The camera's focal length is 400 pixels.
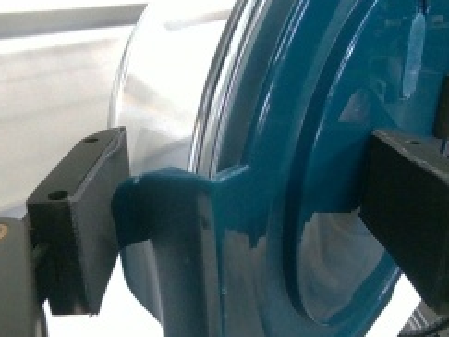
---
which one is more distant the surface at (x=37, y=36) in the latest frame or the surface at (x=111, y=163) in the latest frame It's the surface at (x=37, y=36) in the latest frame.
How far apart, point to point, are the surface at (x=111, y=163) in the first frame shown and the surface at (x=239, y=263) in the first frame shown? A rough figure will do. approx 4 cm
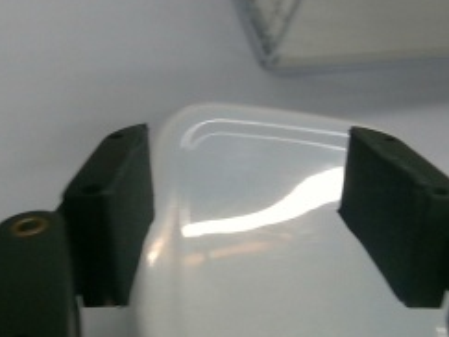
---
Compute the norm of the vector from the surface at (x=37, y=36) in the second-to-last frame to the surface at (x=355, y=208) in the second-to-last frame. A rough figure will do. It comes to 35 cm.
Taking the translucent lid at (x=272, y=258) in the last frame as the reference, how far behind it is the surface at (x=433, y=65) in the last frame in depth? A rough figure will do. It's 11 cm farther away.
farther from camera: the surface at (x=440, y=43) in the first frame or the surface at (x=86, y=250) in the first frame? It's the surface at (x=440, y=43) in the first frame.
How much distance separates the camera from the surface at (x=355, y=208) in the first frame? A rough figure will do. That's 11 cm.
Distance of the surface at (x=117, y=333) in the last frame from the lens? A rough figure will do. Close to 18 cm.
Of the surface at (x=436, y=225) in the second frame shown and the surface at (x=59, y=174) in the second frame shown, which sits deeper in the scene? The surface at (x=59, y=174) in the second frame shown is farther.
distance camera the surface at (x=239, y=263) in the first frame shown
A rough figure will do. About 8 cm from the camera.
